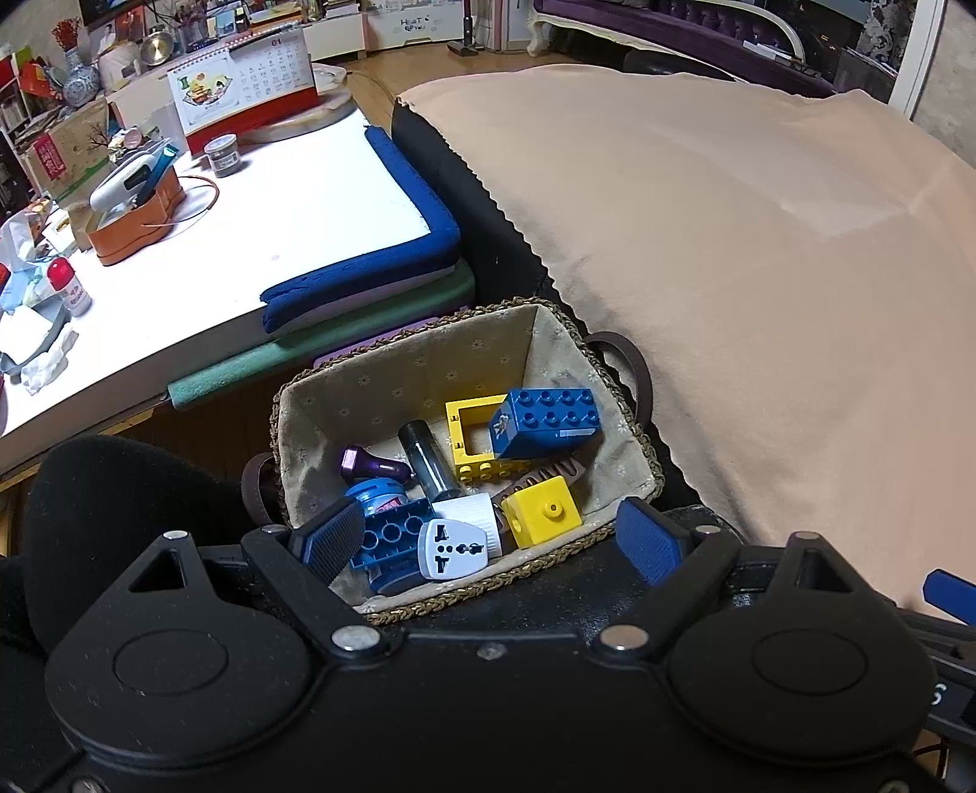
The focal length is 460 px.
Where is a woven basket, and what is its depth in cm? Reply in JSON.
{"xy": [579, 361], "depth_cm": 32.7}
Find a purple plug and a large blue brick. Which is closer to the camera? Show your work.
Purple plug: pixel (373, 467), depth ≈ 34.0 cm
Large blue brick: pixel (546, 421), depth ≈ 29.3 cm
Depths: 29.3 < 34.0
Closer: large blue brick
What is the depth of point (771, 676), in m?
0.04
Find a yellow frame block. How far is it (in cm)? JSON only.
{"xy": [470, 427], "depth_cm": 38.0}
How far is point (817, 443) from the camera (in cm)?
22.7
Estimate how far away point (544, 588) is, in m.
0.23
